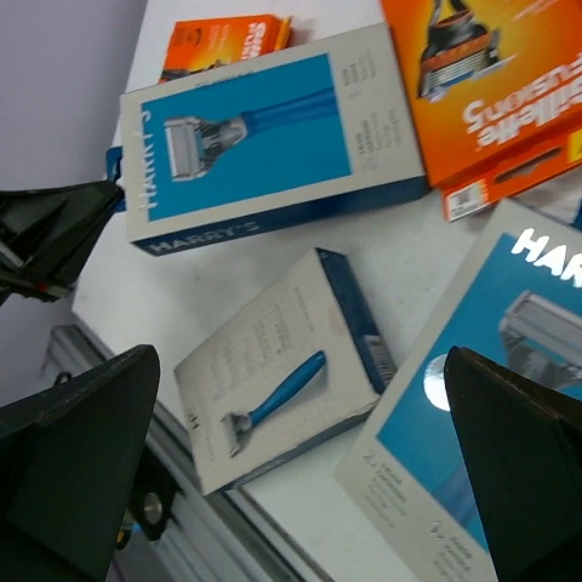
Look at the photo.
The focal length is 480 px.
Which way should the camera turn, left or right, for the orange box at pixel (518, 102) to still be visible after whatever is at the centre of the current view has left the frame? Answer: right
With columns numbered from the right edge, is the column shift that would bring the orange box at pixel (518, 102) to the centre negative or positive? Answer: positive
